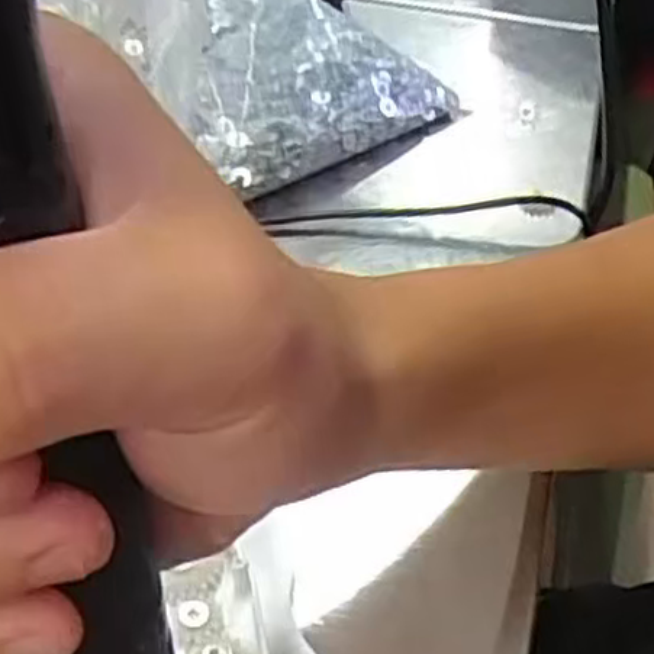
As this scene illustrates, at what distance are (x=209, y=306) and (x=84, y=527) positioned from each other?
0.125 feet

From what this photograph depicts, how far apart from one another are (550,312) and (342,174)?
20.4 centimetres

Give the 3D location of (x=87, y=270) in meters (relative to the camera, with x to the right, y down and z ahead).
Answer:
(-0.030, -0.007, 0.134)

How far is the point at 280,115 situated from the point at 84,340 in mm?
300

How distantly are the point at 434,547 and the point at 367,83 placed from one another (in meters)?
0.210

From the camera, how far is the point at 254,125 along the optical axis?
41.0cm

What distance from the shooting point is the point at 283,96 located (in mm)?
423

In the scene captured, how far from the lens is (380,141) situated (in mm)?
435

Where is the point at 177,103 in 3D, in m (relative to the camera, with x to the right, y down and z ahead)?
(-0.055, -0.083, 0.391)

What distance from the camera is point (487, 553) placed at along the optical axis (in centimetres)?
31.6

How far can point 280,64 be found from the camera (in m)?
0.434

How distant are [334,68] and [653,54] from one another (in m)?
0.636

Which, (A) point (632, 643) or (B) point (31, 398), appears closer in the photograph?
(B) point (31, 398)

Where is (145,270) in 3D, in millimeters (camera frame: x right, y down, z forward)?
(-24, -7, 139)

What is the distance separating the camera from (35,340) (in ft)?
0.405

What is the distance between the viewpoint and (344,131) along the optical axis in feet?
1.384

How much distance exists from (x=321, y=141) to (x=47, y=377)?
0.996 feet

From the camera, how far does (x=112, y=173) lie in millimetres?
154

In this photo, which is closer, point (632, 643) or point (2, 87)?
point (2, 87)

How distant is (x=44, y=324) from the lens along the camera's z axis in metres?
0.125
